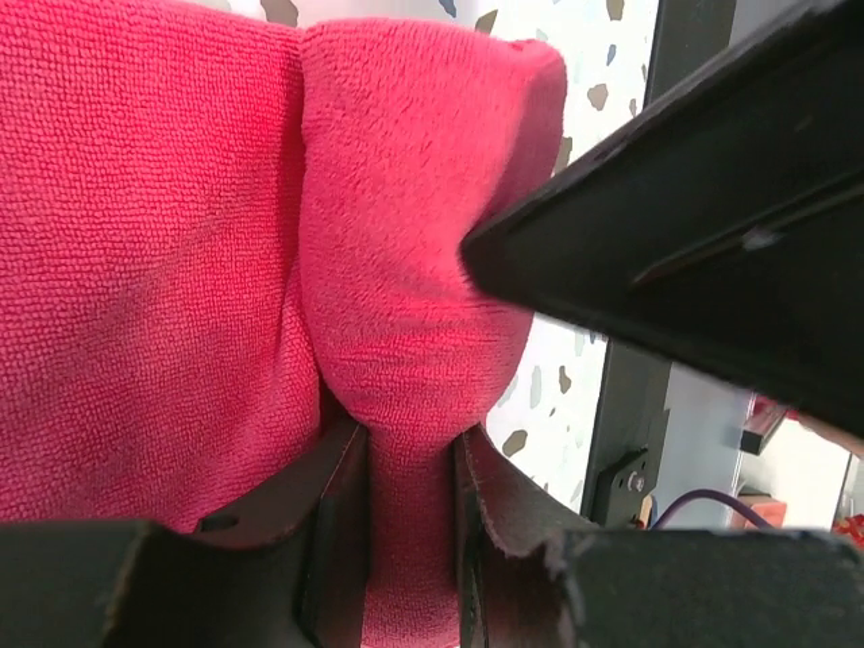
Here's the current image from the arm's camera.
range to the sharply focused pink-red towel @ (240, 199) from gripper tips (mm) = 73
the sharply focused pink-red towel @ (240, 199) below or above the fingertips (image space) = above
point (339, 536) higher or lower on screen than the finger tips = lower
